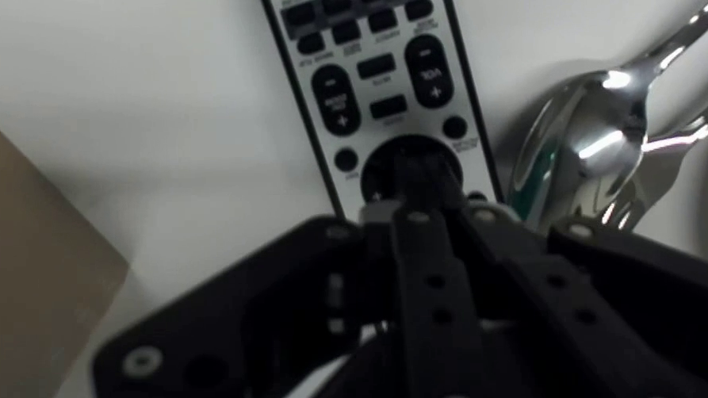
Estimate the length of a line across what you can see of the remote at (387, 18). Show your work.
Real size ≈ 5.1 cm
Endpoints: (279, 48), (453, 1)
Apparent size = sqrt((453 - 279)^2 + (48 - 1)^2) = 180 px
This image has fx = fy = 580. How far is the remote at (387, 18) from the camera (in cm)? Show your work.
Distance = focal length * real size / apparent size = 580 * 5.1 / 180 = 16.4 cm
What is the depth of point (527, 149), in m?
0.184
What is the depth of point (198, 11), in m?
0.183
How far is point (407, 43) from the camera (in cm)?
16.5
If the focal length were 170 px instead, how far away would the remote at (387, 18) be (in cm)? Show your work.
Distance = focal length * real size / apparent size = 170 * 5.1 / 180 = 4.8 cm
